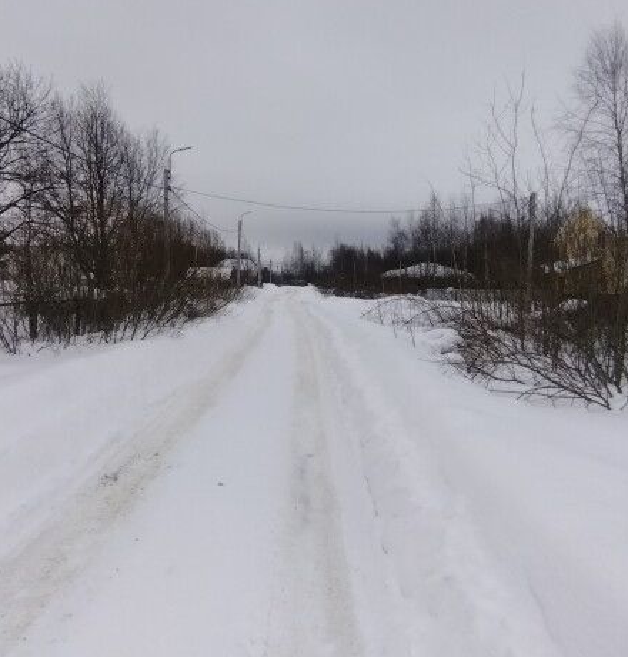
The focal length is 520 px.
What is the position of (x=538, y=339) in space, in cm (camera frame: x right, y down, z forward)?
(325, 13, 792)

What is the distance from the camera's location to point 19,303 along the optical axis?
10702mm

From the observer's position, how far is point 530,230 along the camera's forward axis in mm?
8707

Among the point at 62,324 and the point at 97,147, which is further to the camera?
the point at 97,147

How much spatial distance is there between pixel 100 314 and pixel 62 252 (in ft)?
5.34

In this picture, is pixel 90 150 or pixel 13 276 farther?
pixel 90 150

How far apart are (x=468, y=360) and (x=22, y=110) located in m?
21.7

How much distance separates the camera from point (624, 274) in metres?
7.14

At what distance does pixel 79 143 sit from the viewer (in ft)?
65.4

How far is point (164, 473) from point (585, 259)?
20.3ft

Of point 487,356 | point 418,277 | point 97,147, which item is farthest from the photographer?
point 418,277

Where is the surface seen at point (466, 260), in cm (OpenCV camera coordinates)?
(365, -167, 1289)

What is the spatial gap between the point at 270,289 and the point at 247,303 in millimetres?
40207

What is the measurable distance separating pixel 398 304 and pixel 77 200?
11695 millimetres

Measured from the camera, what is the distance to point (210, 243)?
2539 cm

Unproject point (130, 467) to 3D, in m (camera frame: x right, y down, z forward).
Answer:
(-1.78, 1.34, 5.03)

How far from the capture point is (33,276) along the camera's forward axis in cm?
1063

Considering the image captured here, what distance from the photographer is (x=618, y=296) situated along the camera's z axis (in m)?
7.13

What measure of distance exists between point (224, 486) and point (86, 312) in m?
8.19

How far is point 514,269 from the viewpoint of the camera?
8.72 m

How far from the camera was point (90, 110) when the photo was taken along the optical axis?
65.2ft

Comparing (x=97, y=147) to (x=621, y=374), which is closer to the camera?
(x=621, y=374)

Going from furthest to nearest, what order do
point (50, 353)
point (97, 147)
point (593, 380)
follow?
point (97, 147)
point (50, 353)
point (593, 380)
